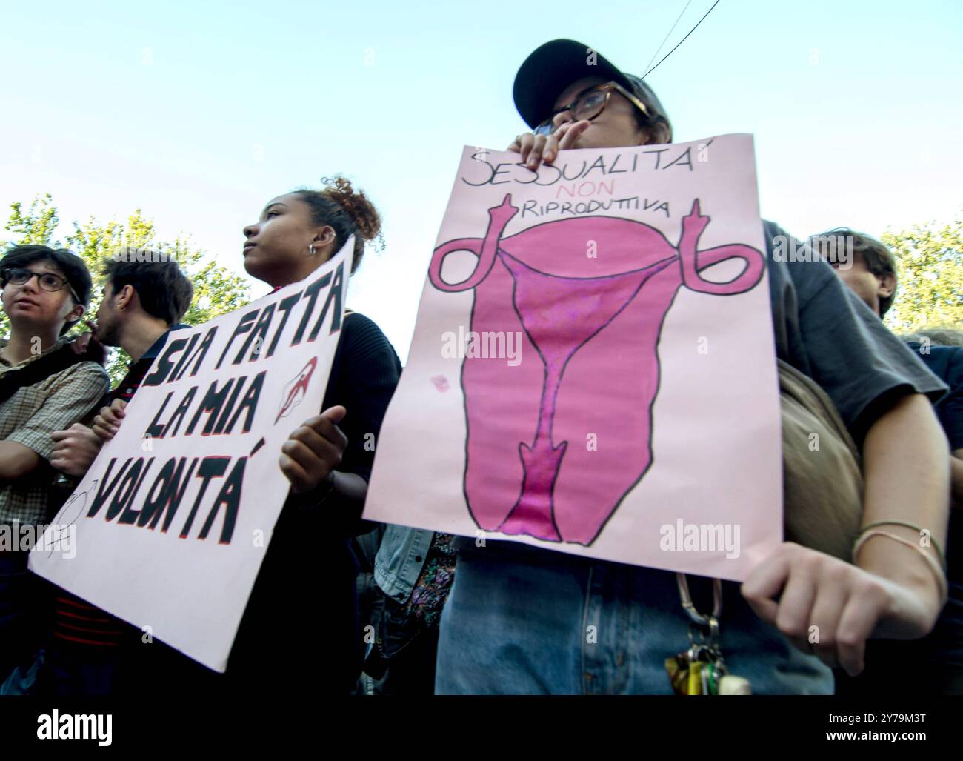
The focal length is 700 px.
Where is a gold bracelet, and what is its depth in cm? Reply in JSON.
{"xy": [909, 545], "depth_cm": 59.4}
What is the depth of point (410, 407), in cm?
82.2
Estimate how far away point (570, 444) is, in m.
0.744
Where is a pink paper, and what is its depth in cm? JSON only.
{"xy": [596, 363], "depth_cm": 77.2}
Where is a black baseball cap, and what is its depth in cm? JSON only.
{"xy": [564, 72], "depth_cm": 106.8}
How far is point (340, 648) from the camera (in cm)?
106.8
